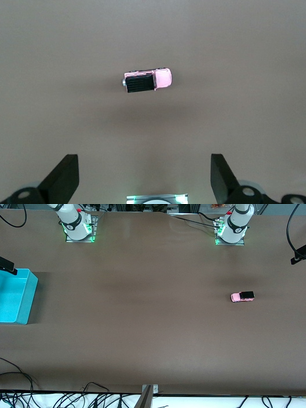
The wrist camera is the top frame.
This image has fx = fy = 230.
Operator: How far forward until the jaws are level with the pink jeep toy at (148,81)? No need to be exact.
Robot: ~42 centimeters
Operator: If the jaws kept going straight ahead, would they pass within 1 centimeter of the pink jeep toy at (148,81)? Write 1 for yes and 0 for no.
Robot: 0
